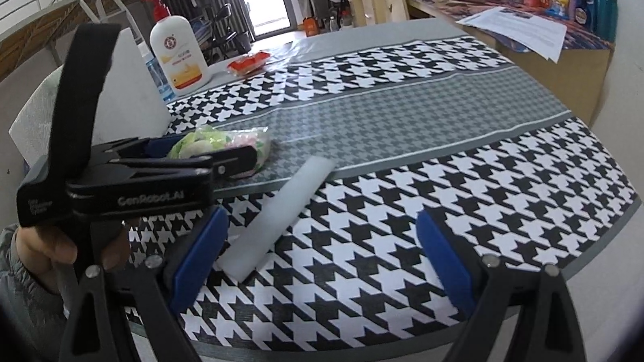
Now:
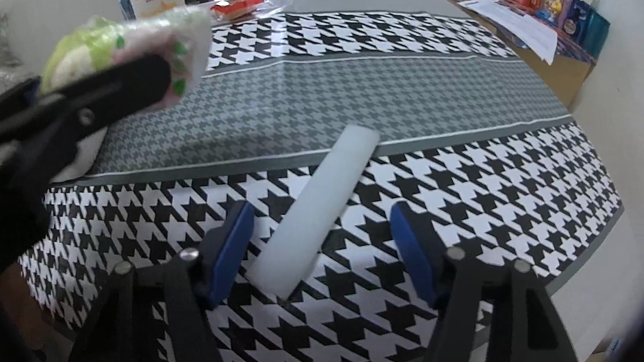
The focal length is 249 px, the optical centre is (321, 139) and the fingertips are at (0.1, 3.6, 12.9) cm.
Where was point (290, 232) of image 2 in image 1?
[250, 238]
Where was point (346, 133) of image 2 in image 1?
[306, 164]
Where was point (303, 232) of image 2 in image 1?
[260, 237]
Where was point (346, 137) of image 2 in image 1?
[305, 167]
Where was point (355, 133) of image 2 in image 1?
[312, 163]
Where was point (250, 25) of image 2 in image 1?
[258, 79]
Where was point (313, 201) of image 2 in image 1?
[271, 215]
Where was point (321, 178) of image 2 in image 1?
[279, 199]
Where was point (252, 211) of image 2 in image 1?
[228, 222]
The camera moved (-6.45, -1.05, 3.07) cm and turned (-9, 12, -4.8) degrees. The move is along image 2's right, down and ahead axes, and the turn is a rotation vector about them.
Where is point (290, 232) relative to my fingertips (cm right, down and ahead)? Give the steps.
Match in image 1: (250, 238)
Lens distortion: small
Corrected for the turn = (250, 238) rotated by (9, -12, 4.8) degrees = (187, 193)
Disparity in x = 187 - 290 = -103 px
Pixels from centre = 187 - 321 = -134 px
Depth = (focal length · move right - pixels from centre · move ahead) / disparity = (249 · (-6.45) - (-134) · 3.07) / (-103) = (-1606.05 - (-411.38)) / (-103) = -1194.67 / (-103) = 11.6 cm
Right of the camera ≈ -1.6 cm
Down from the camera ≈ 4.6 cm
From the fingertips = (right, down, depth) - fingertips = (-1.6, 4.6, 11.6) - (0.1, 3.6, 12.9) = (-1.7, 1.0, -1.3) cm
Would closing now pinch that exact spot? yes
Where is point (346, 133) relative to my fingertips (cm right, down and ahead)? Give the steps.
Match in image 1: (306, 164)
Lens distortion: small
Corrected for the turn = (306, 164) rotated by (9, -12, 4.8) degrees = (252, 121)
Disparity in x = 252 - 346 = -94 px
Pixels from centre = 252 - 321 = -69 px
Depth = (focal length · move right - pixels from centre · move ahead) / disparity = (249 · (-6.45) - (-69) · 3.07) / (-94) = (-1606.05 - (-211.83)) / (-94) = -1394.22 / (-94) = 14.8 cm
Right of the camera = (x - centre x) · depth / focal length = (346 - 321) · 14.8 / 249 = 1.5 cm
Down from the camera = (y - centre y) · depth / focal length = (133 - 139) · 14.8 / 249 = -0.4 cm
From the fingertips = (right, down, depth) - fingertips = (1.5, -0.4, 14.8) - (0.1, 3.6, 12.9) = (1.4, -4.0, 1.9) cm
Would closing now pinch that exact spot? no
